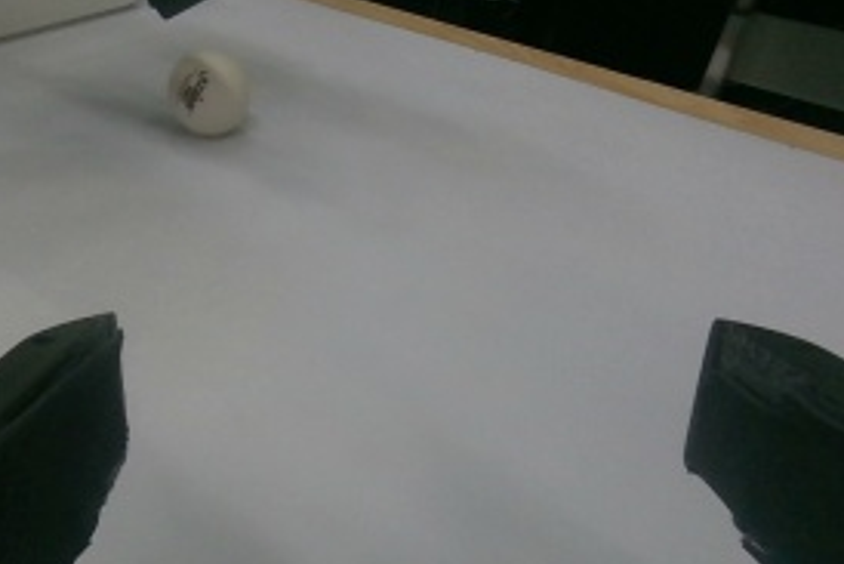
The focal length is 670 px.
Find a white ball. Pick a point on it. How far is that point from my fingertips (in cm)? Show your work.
Where the fingertips would meet: at (390, 352), depth ≈ 11.2 cm
White ball: at (211, 81), depth ≈ 31.2 cm
Ahead = object depth − fingertip depth = 31.2 − 11.2 = 20.0 cm
Right of the fingertips ≈ -6.8 cm
Down from the fingertips ≈ -11.5 cm
Distance = √(ahead² + right² + down²) = √(20.0² + (-6.8)² + (-11.5)²) = 24.1 cm
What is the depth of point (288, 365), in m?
0.217
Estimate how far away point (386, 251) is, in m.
0.270
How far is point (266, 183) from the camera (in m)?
0.305
